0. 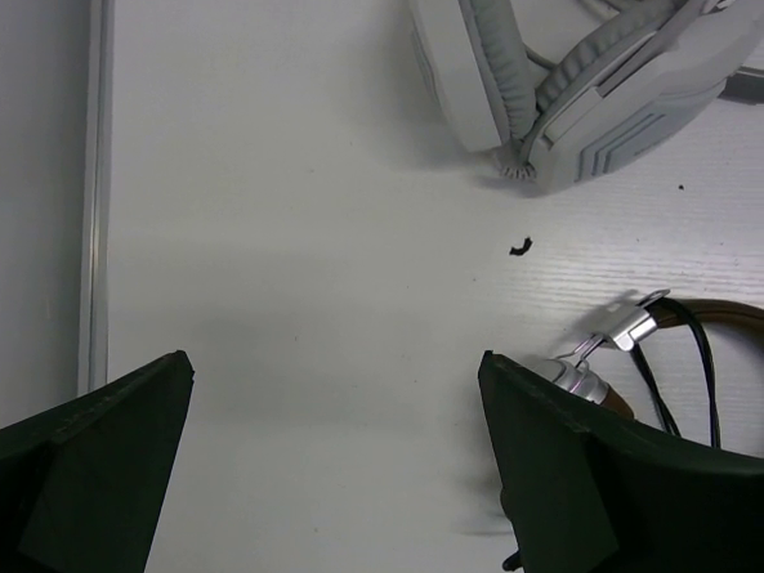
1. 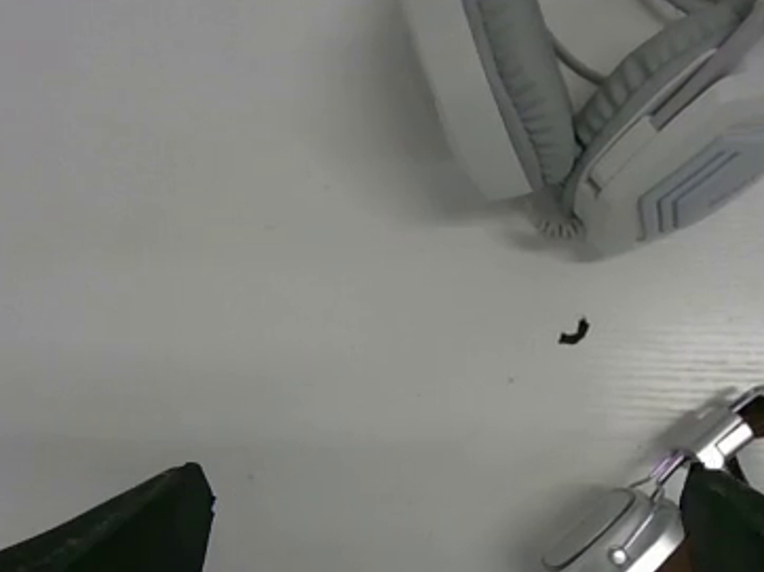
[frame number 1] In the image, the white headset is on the right.
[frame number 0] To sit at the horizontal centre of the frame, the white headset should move left.
